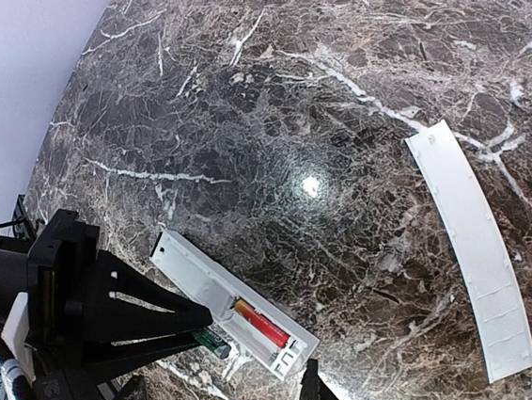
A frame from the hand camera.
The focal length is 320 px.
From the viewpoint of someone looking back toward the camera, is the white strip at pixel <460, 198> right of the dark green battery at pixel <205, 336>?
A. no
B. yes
A. no
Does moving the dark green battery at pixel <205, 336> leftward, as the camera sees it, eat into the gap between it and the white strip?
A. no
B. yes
A. no
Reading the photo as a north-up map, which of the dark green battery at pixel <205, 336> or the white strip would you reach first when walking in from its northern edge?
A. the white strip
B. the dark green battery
A. the white strip
